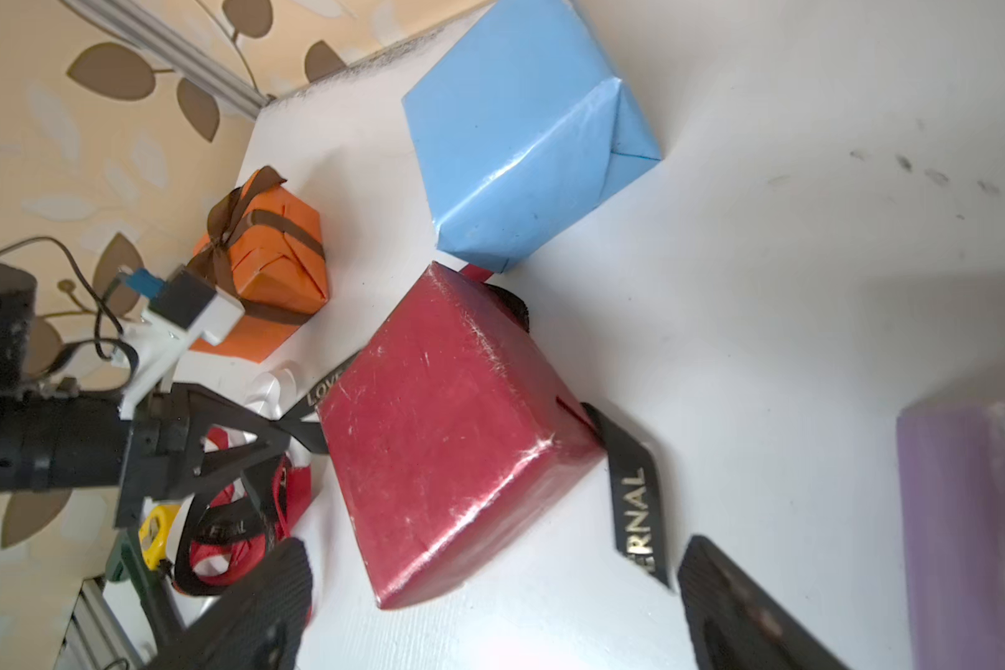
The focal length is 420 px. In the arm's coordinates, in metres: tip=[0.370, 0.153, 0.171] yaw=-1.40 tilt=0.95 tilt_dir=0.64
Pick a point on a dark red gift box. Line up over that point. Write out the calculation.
Dark red gift box: pixel (460, 437)
Going straight down, the gripper lands at: (652, 523)
Error right in the image ≈ -0.073 m
Error up in the image ≈ 0.038 m
Image right, in the arm's axes = (cos(yaw), sin(yaw)) = (cos(-1.40), sin(-1.40)) = (0.170, -0.985)
Image up, in the arm's axes = (-sin(yaw), cos(yaw)) = (0.985, 0.170)
Move = error right * image right + error up * image up = -0.073 * (0.170, -0.985) + 0.038 * (0.985, 0.170) = (0.025, 0.078) m
New position = tip + move = (0.370, 0.153) + (0.025, 0.078) = (0.395, 0.231) m
Distance to move = sqrt(0.025^2 + 0.078^2) = 0.082 m
Lined up already (within 0.02 m)? 0.082 >= 0.02, so no
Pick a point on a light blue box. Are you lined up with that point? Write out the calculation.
Light blue box: pixel (526, 120)
Going straight down, the gripper lands at: (652, 523)
Error right in the image ≈ -0.028 m
Error up in the image ≈ 0.202 m
Image right, in the arm's axes = (cos(yaw), sin(yaw)) = (cos(-1.40), sin(-1.40)) = (0.170, -0.985)
Image up, in the arm's axes = (-sin(yaw), cos(yaw)) = (0.985, 0.170)
Move = error right * image right + error up * image up = -0.028 * (0.170, -0.985) + 0.202 * (0.985, 0.170) = (0.194, 0.062) m
New position = tip + move = (0.370, 0.153) + (0.194, 0.062) = (0.564, 0.215) m
Distance to move = sqrt(0.194^2 + 0.062^2) = 0.204 m
Lined up (within 0.02 m)? 0.204 >= 0.02, so no
